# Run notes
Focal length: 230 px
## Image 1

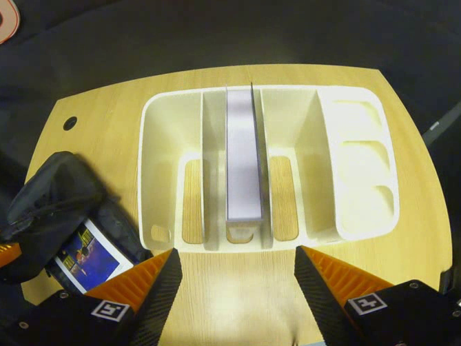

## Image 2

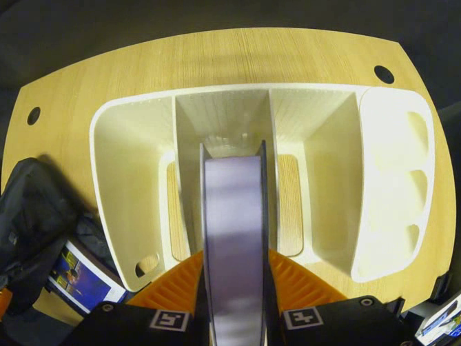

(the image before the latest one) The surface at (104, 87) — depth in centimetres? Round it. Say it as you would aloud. fifty-five centimetres
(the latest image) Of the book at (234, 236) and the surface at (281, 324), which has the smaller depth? the surface at (281, 324)
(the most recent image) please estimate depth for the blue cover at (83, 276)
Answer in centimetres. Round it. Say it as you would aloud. twenty-eight centimetres
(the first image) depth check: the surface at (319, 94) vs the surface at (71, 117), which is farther the surface at (71, 117)
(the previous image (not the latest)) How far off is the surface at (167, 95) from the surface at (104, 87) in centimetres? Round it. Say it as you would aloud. forty-five centimetres
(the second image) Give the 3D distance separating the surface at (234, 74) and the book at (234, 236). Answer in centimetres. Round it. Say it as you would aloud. thirty-two centimetres
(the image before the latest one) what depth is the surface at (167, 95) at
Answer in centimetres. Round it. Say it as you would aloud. twenty-seven centimetres
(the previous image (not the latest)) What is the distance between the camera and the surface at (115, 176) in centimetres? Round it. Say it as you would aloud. forty-two centimetres
